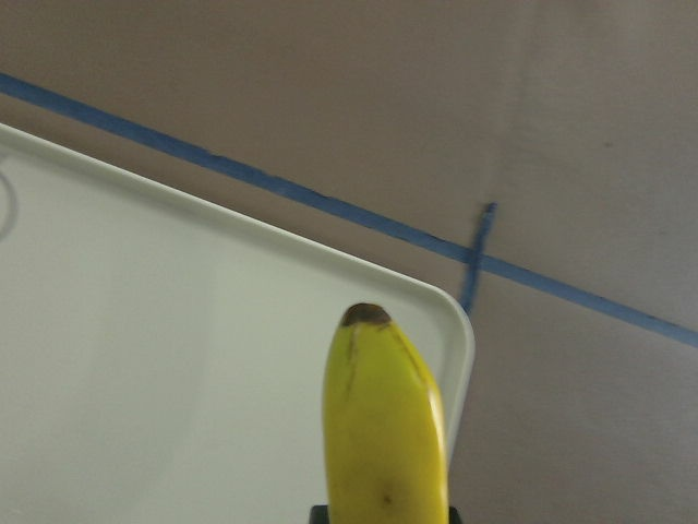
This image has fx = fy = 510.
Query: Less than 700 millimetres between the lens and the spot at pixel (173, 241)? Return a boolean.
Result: true
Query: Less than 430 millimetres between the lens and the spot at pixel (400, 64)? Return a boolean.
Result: true
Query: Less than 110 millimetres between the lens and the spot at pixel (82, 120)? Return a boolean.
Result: false
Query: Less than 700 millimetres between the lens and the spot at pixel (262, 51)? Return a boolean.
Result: true
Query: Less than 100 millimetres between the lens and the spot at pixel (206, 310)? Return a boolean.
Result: false
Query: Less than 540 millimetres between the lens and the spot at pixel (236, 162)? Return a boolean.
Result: true
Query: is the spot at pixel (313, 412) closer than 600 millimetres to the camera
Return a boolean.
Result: true
